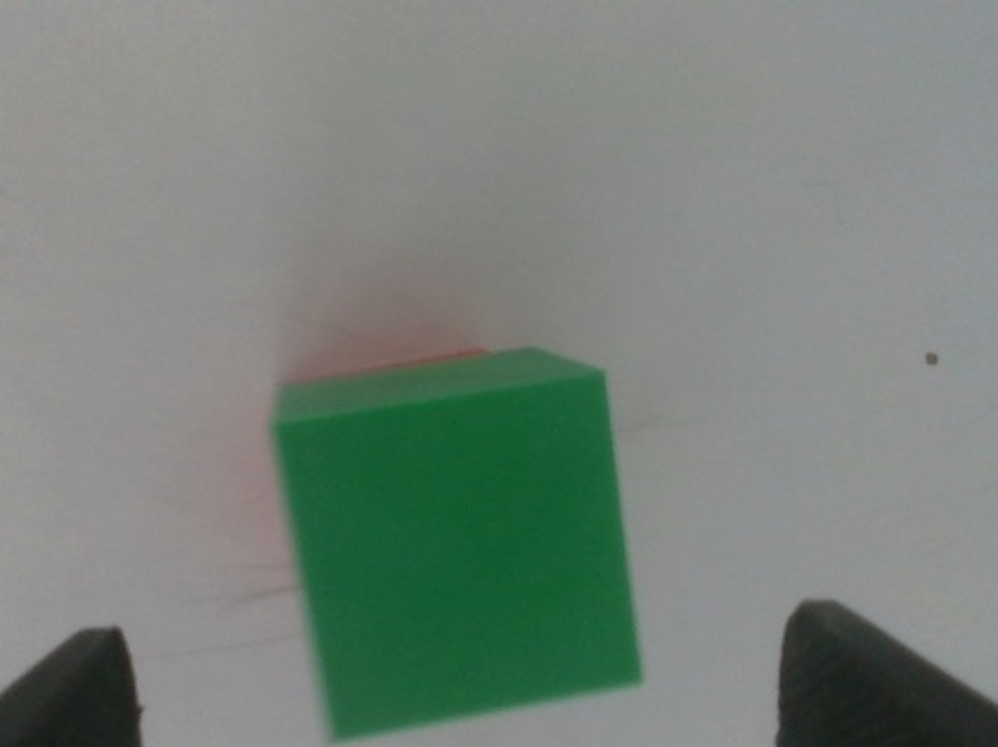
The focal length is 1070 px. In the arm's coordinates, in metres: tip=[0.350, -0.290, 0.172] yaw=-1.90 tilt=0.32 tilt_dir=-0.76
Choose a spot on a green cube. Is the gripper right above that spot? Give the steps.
Green cube: pixel (459, 544)
Spot straight below the gripper: (440, 605)
Gap right in the picture: about 0.003 m
Gap up in the picture: about 0.009 m
Picture right, in the arm's axes = (cos(yaw), sin(yaw)) = (cos(-1.90), sin(-1.90)) = (-0.323, -0.946)
Picture up, in the arm's axes = (-sin(yaw), cos(yaw)) = (0.946, -0.323)
Move = gap right * picture right + gap up * picture up = 0.003 * (-0.323, -0.946) + 0.009 * (0.946, -0.323) = (0.008, -0.006) m
Goal = tip + move = (0.350, -0.290) + (0.008, -0.006) = (0.358, -0.296) m
Length of the move = sqrt(0.008^2 + (-0.006)^2) = 0.010 m
Lined up (within 0.02 m)? 0.010 < 0.02, so yes
